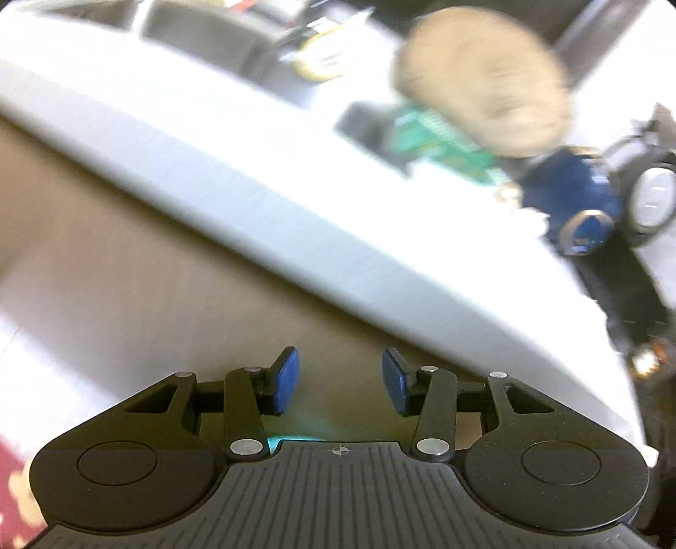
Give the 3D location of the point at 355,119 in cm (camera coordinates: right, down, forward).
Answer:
(2.8, -27.2, 49.4)

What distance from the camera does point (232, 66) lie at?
481mm

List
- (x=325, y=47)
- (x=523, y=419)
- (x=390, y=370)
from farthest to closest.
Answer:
1. (x=325, y=47)
2. (x=390, y=370)
3. (x=523, y=419)

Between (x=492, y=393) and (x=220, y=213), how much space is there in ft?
0.49

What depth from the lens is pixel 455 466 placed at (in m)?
0.05

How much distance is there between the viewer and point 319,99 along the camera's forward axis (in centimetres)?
48.5

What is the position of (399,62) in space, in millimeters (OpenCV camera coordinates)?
(126, -443, 531)

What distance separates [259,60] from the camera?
1.526ft

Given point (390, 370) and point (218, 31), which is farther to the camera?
point (218, 31)

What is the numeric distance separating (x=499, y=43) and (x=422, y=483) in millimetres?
737

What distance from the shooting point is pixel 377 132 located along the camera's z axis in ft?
1.59

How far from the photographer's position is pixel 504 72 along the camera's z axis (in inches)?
19.06

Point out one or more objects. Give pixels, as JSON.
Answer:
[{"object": "green packet", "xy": [440, 148]}]

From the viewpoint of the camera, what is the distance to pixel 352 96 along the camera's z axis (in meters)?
0.49

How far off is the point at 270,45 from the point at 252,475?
0.62 metres

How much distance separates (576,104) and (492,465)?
84.9cm

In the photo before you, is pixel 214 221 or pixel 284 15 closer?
pixel 214 221

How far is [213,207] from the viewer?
0.516ft
